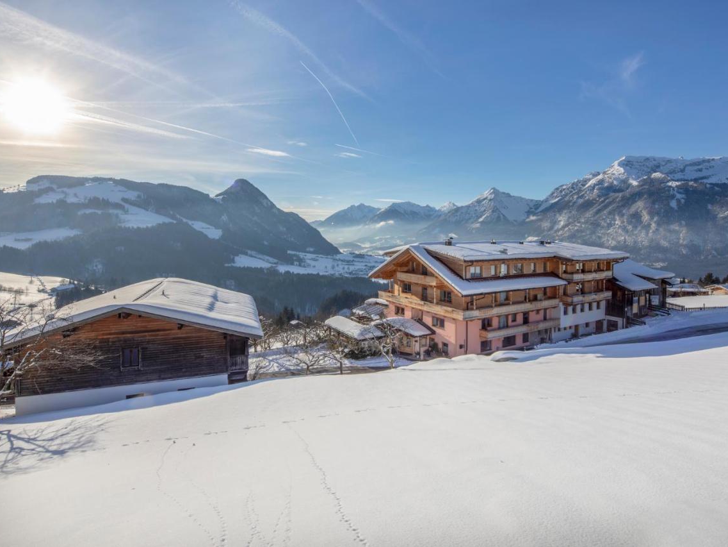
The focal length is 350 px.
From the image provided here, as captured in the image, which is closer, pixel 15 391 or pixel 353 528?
pixel 353 528

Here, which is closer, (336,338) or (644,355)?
(644,355)

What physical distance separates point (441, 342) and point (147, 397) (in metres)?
25.6

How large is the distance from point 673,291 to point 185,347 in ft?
291

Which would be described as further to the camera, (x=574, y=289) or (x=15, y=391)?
(x=574, y=289)

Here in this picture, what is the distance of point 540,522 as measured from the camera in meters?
3.48

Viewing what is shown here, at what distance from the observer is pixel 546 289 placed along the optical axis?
1442 inches

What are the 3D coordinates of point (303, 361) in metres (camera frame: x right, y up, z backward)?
(-4.87, -7.27, -29.08)

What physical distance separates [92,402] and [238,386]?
7.43 m

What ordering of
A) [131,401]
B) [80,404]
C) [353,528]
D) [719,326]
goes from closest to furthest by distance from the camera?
1. [353,528]
2. [131,401]
3. [80,404]
4. [719,326]

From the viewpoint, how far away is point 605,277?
3868cm

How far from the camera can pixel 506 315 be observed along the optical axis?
3399 cm

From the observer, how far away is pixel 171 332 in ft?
58.7

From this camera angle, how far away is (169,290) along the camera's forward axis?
2234 cm

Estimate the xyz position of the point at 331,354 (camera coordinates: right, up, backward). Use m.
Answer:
(-2.83, -7.46, -32.26)

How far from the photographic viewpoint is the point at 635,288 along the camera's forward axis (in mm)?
37978

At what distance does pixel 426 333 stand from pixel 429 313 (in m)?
2.31

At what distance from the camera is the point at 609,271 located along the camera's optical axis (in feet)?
130

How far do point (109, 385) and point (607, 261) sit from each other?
155ft

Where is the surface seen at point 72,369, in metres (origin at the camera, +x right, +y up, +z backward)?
(-13.22, -4.40, -16.62)

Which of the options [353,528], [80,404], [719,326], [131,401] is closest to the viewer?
[353,528]

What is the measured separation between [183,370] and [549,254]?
115 feet

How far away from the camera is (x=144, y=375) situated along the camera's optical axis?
17.4 m
